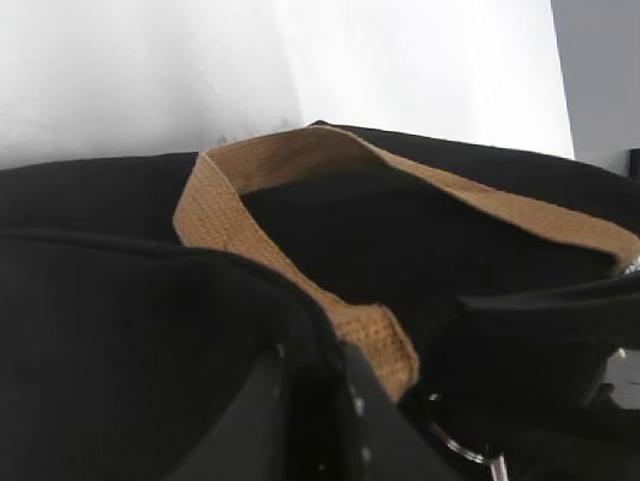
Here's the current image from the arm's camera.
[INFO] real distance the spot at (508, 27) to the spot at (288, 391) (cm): 61.6
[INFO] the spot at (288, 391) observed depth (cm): 10.2
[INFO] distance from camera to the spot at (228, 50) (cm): 36.1
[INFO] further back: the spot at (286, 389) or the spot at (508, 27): spot at (508, 27)
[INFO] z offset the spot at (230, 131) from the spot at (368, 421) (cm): 26.7
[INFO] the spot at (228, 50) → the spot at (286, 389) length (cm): 30.0
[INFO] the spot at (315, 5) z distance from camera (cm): 41.9
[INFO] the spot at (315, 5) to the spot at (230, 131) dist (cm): 12.6
